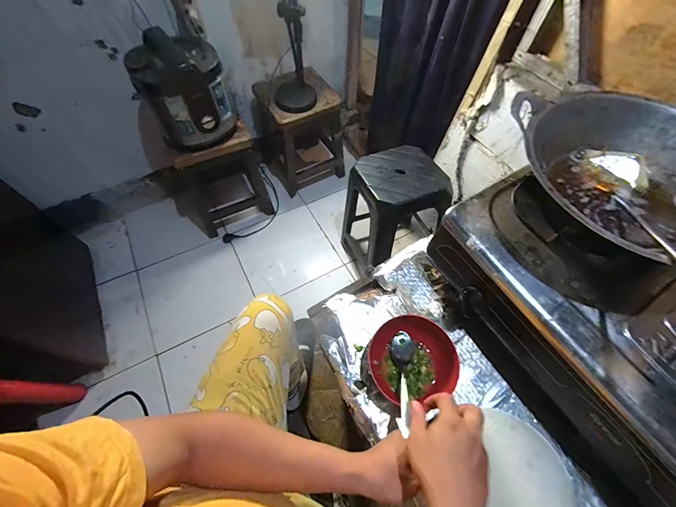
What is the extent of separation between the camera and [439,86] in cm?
103.9

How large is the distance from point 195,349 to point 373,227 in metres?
0.84

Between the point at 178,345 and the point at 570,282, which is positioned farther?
the point at 178,345

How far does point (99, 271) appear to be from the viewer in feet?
4.25

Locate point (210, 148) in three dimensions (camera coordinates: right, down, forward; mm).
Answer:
(-465, -385, 1083)

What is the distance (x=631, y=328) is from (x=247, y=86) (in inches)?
59.02

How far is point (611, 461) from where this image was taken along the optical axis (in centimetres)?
42.8

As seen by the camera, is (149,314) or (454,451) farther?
(149,314)

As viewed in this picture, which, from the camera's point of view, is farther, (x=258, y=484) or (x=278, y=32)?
(x=278, y=32)

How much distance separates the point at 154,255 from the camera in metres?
1.39

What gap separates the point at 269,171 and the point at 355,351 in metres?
1.20

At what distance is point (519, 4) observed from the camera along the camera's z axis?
0.72 m

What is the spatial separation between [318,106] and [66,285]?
1261 mm

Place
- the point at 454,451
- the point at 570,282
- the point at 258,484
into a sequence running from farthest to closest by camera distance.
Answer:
the point at 570,282 > the point at 258,484 > the point at 454,451

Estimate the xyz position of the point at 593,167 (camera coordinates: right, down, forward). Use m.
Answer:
(0.409, -0.137, 0.470)

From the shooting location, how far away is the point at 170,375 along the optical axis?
44.66 inches

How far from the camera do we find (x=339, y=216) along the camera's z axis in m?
1.45

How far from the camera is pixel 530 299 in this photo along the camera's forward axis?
0.42 meters

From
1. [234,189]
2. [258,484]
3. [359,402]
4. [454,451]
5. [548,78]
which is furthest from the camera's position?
[234,189]

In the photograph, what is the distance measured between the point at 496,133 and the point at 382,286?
2.075 ft

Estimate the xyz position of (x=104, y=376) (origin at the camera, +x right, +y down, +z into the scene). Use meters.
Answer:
(-0.858, 0.450, 1.095)

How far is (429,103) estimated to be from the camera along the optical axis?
111.1 centimetres

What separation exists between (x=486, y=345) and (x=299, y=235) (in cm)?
103.7
